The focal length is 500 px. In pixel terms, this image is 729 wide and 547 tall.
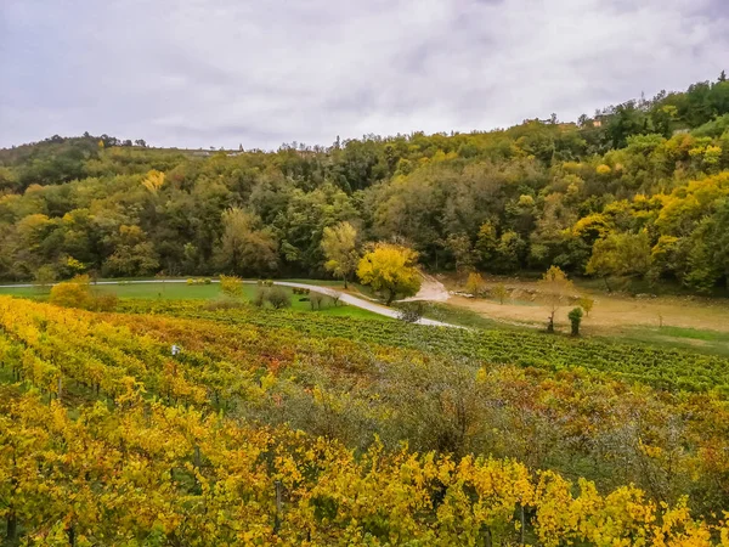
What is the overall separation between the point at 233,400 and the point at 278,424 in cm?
526

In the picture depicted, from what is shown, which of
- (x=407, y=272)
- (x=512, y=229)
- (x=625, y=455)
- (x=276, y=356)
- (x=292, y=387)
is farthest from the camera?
(x=512, y=229)

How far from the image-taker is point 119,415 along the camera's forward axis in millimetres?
12016

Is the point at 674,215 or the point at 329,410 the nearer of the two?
the point at 329,410

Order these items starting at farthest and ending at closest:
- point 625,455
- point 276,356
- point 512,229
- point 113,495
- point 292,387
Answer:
point 512,229 > point 276,356 > point 292,387 > point 625,455 > point 113,495

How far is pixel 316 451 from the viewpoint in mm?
11328

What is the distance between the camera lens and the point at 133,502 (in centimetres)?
775

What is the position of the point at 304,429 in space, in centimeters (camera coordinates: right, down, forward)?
(-148, 384, 1234)

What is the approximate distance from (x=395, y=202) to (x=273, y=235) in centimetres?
1953

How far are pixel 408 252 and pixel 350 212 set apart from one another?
75.4 ft

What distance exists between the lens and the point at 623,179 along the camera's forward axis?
6375cm

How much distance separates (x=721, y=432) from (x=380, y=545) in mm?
11658

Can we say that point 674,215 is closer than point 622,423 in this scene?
No

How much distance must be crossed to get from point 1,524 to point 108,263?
75.8 meters

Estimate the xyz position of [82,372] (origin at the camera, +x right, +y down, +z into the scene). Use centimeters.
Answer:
(-974, 341, 1731)

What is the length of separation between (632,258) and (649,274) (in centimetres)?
237

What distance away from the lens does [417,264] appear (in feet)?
227

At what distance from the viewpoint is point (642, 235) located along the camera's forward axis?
50.7m

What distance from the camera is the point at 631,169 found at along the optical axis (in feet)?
214

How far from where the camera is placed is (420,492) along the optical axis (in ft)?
29.7

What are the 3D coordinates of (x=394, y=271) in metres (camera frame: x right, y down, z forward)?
(2.96, -0.18, 50.00)

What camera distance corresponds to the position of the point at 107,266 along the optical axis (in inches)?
3041

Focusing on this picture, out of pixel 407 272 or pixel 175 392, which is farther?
pixel 407 272
